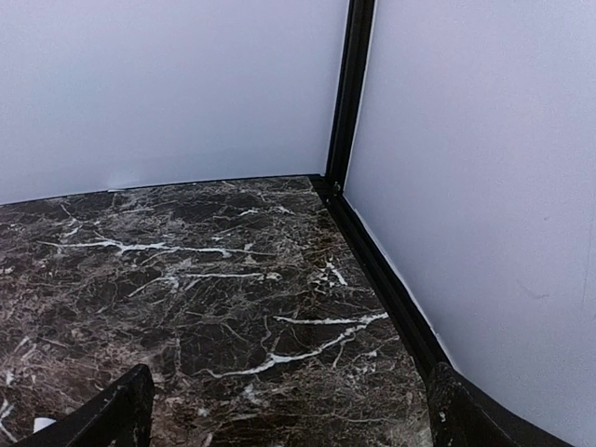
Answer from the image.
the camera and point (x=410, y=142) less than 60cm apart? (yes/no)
yes
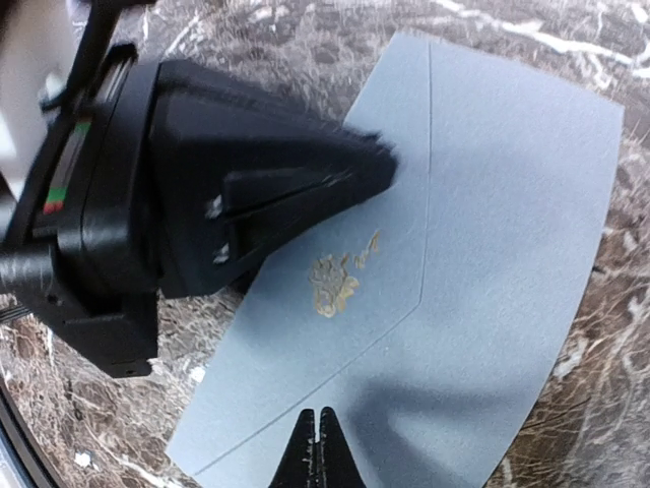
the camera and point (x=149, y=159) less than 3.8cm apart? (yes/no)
no
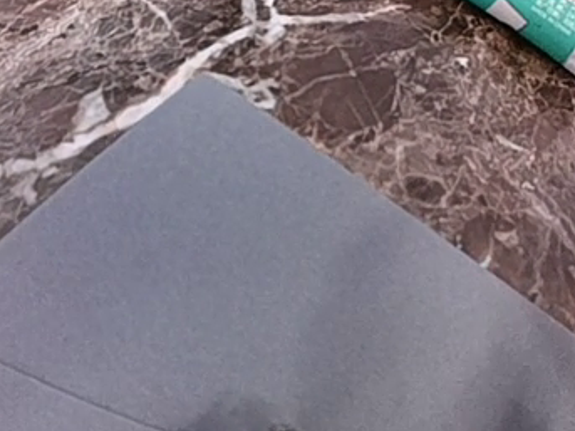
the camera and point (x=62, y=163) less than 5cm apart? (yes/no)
no
